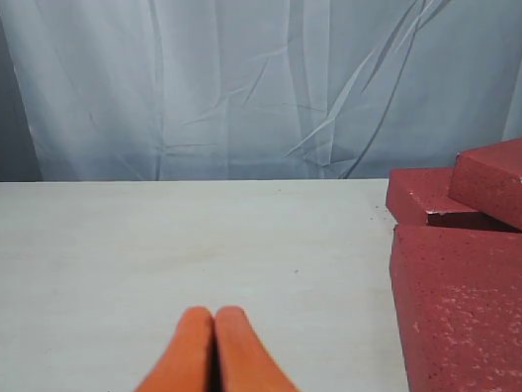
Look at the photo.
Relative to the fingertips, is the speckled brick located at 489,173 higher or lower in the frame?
Higher
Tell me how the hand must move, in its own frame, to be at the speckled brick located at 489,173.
Right by 0.267 m, then down by 0.055 m, then forward by 0.352 m
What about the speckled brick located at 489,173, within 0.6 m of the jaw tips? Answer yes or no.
Yes
